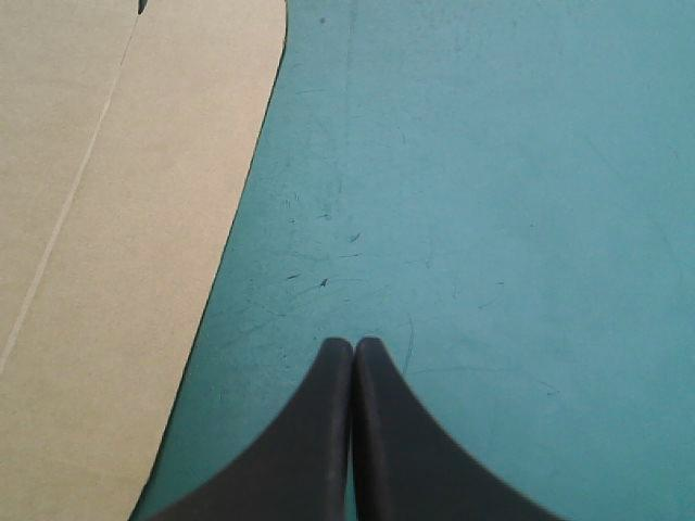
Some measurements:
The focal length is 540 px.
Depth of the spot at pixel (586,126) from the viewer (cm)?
33.6 centimeters

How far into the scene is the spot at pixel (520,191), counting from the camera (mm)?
326 millimeters

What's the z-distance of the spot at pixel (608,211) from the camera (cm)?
32.0 centimeters

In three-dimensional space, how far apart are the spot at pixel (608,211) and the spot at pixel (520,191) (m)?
0.051 meters

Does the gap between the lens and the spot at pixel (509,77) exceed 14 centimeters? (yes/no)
yes

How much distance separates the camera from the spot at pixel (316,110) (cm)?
34.7 centimeters

